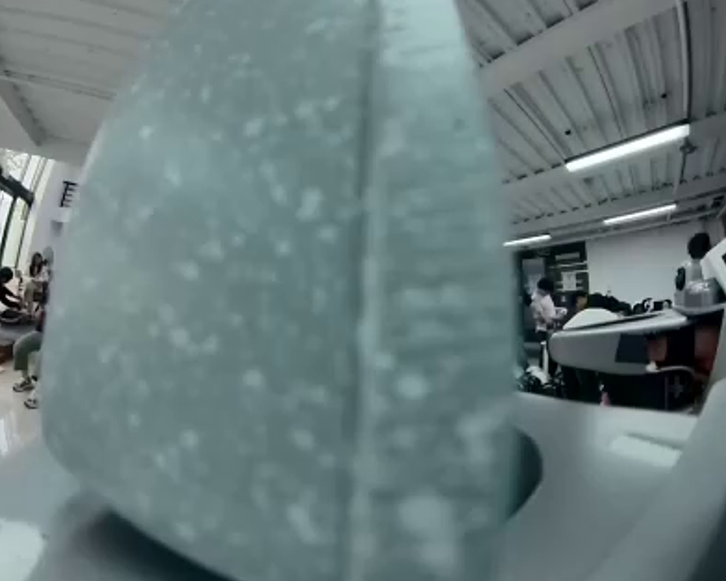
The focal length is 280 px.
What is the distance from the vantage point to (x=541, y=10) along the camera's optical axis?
3.525ft

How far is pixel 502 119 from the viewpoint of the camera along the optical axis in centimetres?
223.1

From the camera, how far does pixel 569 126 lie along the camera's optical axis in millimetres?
2219

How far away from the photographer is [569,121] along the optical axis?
2141 millimetres

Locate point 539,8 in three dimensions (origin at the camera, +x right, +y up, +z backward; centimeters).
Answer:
(120.8, 172.5, -106.5)

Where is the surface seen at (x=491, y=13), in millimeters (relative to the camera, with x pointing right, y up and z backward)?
(887, 1717, -1171)

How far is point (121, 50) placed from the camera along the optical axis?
1.19m

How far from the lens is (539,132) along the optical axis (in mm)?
2370

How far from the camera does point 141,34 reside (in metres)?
1.11

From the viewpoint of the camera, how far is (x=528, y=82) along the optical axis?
174.2 centimetres

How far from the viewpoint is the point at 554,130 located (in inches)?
90.98
